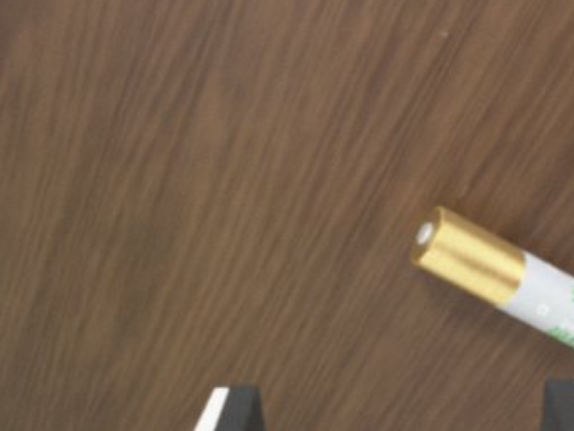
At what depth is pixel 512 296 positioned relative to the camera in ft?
0.54

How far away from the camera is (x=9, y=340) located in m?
0.23

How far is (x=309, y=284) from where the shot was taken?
0.661 ft

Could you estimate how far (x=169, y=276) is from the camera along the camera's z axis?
0.21 m

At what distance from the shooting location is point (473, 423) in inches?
8.65

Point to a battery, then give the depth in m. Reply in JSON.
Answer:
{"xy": [512, 281], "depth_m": 0.164}

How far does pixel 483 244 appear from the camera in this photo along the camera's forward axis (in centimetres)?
16.4

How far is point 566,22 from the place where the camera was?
143 millimetres

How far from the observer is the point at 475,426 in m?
0.22
